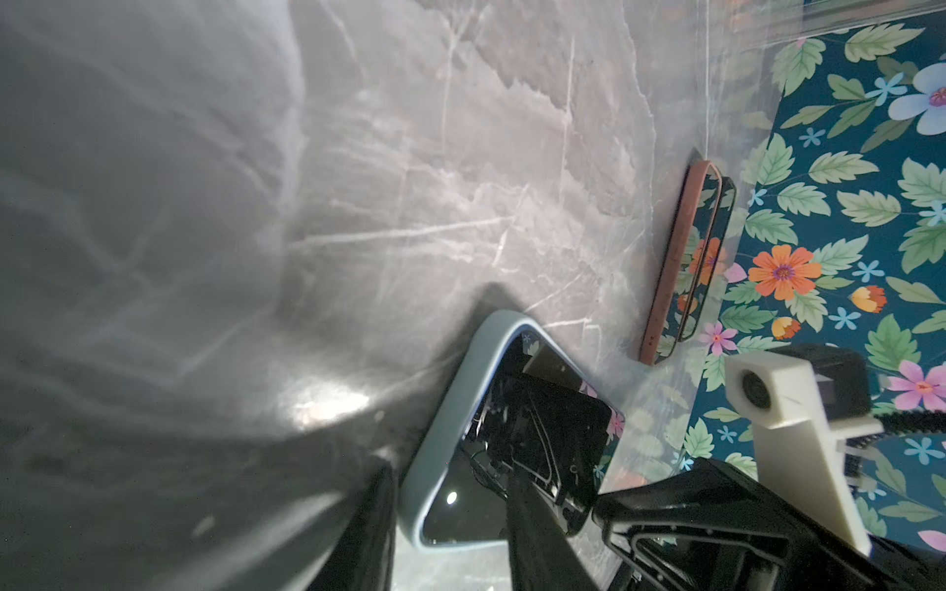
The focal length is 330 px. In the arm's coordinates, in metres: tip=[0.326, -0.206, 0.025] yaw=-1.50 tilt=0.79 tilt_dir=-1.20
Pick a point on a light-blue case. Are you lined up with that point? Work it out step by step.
Light-blue case: pixel (450, 409)
Spot straight below the gripper: (450, 489)
Error right in the picture ≈ 0.007 m
Error up in the picture ≈ 0.017 m
Picture right, in the arm's axes = (cos(yaw), sin(yaw)) = (cos(-1.50), sin(-1.50)) = (0.071, -0.997)
Picture up, in the arm's axes = (-sin(yaw), cos(yaw)) = (0.997, 0.071)
Move = error right * picture right + error up * picture up = 0.007 * (0.071, -0.997) + 0.017 * (0.997, 0.071) = (0.017, -0.006) m
Goal = tip + move = (0.326, -0.206) + (0.017, -0.006) = (0.343, -0.212) m
Length of the move = sqrt(0.017^2 + (-0.006)^2) = 0.018 m
Lined up (within 0.02 m)? 0.018 < 0.02, so yes
